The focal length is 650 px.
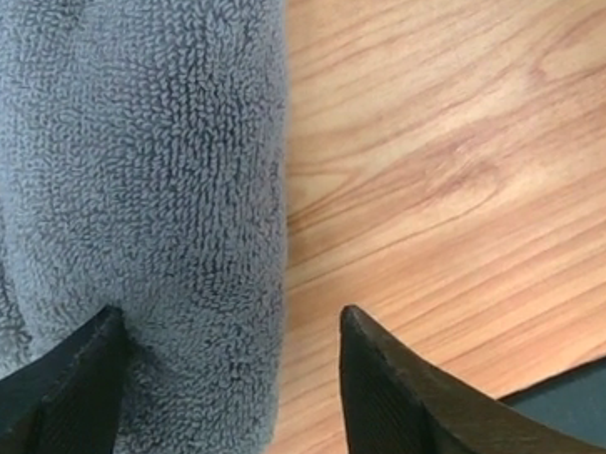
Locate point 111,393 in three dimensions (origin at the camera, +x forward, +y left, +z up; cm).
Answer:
(12.9, 3.9, -3.4)

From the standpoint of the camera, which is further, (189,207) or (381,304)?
(381,304)

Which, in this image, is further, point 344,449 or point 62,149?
point 344,449

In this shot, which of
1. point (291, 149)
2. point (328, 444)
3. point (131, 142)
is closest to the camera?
point (131, 142)

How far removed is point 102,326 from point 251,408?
0.153 feet

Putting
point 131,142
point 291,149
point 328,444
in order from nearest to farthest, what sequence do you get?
point 131,142 < point 291,149 < point 328,444

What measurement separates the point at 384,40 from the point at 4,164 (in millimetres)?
91

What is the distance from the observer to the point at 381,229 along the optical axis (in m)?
0.165

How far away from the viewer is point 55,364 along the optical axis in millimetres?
104

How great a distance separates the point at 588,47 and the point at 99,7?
0.359ft

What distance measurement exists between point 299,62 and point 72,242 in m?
0.067

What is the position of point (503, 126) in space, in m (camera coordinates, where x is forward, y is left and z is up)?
(0.159, -0.047, 0.024)

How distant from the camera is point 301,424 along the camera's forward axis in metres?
0.178

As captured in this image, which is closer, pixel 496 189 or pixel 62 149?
pixel 62 149

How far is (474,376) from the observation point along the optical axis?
176 mm

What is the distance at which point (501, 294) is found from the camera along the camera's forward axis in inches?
6.69

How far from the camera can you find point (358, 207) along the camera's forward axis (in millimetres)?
163

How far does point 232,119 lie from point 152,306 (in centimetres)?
4.6

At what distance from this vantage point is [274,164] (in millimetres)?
145

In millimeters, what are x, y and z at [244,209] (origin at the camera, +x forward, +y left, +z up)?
(143, 13, 4)

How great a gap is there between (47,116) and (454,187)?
96 millimetres

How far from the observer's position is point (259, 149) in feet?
0.463

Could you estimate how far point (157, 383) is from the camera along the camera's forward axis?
15.2 cm
